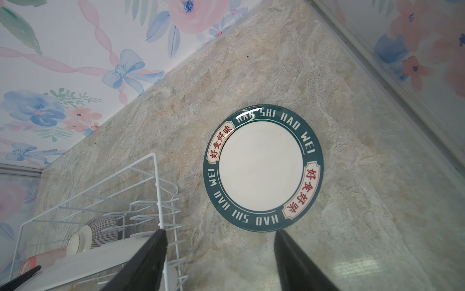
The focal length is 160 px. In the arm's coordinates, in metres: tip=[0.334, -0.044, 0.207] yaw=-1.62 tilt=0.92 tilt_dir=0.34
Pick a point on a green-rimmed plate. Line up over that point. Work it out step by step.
Green-rimmed plate: pixel (261, 168)
Going straight down, the gripper lands at: (271, 221)
Offset right in the picture ≈ -0.009 m
Offset up in the picture ≈ 0.078 m
Picture right, in the arm's axes = (cos(yaw), sin(yaw)) = (cos(-1.62), sin(-1.62)) = (-0.049, -0.999)
Picture up, in the arm's axes = (-sin(yaw), cos(yaw)) = (0.999, -0.049)
Move = offset right · picture right + offset up · picture up = -0.009 · (-0.049, -0.999) + 0.078 · (0.999, -0.049) = (0.078, 0.005) m
Target = tip + move = (0.334, -0.044) + (0.078, 0.005) = (0.412, -0.039) m
Length of the move = √(0.078² + 0.005²) = 0.078 m
Lined up before moving (within 0.02 m)? 0.078 ≥ 0.02, so no
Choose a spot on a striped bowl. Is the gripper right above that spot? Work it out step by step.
Striped bowl: pixel (103, 230)
Going straight down, the gripper lands at: (271, 221)
Offset right in the picture ≈ -0.349 m
Offset up in the picture ≈ -0.022 m
Picture right, in the arm's axes = (cos(yaw), sin(yaw)) = (cos(-1.62), sin(-1.62)) = (-0.049, -0.999)
Picture up, in the arm's axes = (-sin(yaw), cos(yaw)) = (0.999, -0.049)
Move = offset right · picture right + offset up · picture up = -0.349 · (-0.049, -0.999) + (-0.022) · (0.999, -0.049) = (-0.005, 0.350) m
Target = tip + move = (0.334, -0.044) + (-0.005, 0.350) = (0.329, 0.306) m
Length of the move = √((-0.005)² + 0.350²) = 0.350 m
Lined up (within 0.02 m)? 0.350 ≥ 0.02, so no
